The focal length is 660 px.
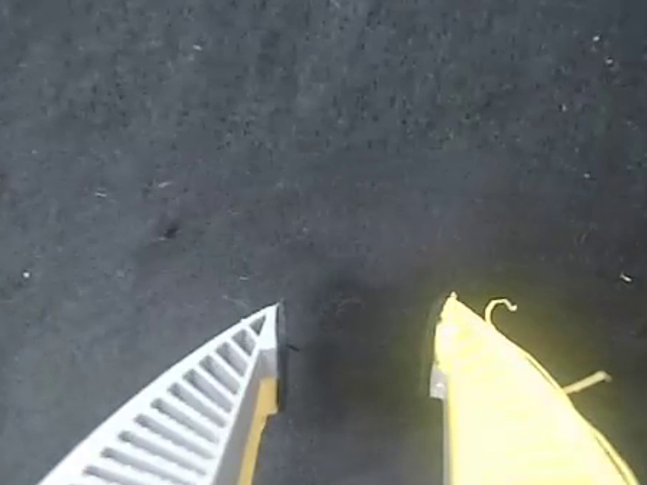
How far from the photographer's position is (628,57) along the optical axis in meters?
0.124

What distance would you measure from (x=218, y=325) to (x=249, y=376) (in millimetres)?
32

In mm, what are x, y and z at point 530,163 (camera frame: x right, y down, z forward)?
(41, -15, 127)

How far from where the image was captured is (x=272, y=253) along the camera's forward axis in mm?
133

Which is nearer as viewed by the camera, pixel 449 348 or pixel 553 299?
pixel 449 348

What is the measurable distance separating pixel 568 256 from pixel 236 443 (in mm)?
74

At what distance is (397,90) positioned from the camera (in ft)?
0.420

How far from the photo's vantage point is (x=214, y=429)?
0.311 ft

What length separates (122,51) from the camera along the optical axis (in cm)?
13.2

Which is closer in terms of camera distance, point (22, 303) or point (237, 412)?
point (237, 412)

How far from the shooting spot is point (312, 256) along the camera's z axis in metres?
0.133

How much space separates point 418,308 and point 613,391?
4.2 cm

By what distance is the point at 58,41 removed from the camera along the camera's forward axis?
0.436 ft

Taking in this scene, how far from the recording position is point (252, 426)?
0.104 m

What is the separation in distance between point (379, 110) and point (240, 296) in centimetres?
4.7

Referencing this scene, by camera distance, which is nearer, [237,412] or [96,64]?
[237,412]

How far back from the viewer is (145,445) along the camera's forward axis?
9.2cm

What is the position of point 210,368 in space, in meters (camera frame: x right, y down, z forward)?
(-0.019, 0.021, 0.109)

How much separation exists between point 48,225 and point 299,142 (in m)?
0.054

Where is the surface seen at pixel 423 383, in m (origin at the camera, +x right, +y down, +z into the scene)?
(0.020, 0.029, 0.133)

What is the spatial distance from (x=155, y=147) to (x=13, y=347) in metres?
0.051
